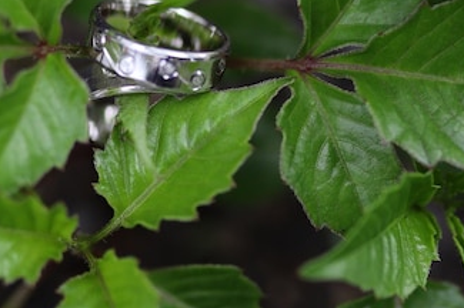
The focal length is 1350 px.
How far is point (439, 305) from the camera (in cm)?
21.7
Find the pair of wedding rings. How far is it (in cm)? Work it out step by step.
Location: (147, 54)
Edges: (84, 76), (224, 33)
Span in the image = sqrt((224 - 84)**2 + (76 - 33)**2) = 146 px
Actual span ~ 2.2 cm
Distance = focal length * actual span / span in the image = 1350 * 2.2 / 146 = 20.3 cm
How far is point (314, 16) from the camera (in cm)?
20.8
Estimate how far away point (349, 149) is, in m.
0.204
